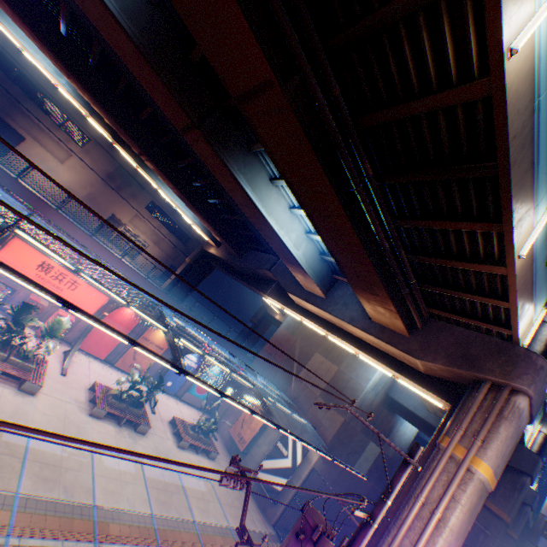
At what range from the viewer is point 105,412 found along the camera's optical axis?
16016mm

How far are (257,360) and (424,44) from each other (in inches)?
1151

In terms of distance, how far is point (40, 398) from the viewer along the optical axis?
45.8ft

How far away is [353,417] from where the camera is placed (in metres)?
22.3

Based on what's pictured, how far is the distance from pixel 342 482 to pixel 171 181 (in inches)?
1146

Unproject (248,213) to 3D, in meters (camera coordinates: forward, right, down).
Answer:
(14.24, -1.31, -3.14)

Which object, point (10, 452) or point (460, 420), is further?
point (10, 452)

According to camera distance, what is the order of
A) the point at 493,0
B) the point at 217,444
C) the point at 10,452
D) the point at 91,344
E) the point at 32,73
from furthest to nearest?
the point at 32,73
the point at 217,444
the point at 91,344
the point at 10,452
the point at 493,0

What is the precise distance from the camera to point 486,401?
9.94 m

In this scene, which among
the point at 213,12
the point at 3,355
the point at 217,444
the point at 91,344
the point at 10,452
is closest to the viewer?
the point at 213,12

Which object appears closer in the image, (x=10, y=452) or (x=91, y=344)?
(x=10, y=452)

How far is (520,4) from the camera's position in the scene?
4.34 metres

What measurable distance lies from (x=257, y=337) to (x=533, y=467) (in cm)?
3114

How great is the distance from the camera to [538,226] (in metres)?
7.47

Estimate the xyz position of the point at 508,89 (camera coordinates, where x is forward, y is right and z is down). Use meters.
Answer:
(4.84, 4.17, -3.26)

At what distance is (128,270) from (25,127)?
993 inches

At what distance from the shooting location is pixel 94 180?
3531 centimetres

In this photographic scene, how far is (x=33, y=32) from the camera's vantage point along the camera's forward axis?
49.0ft

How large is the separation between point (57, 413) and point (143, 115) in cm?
1780

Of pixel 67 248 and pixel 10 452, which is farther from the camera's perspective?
pixel 67 248

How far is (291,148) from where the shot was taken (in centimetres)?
757

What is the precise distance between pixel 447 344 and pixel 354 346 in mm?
4866

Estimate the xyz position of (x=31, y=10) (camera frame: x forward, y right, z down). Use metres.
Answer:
(14.70, -13.02, -14.12)
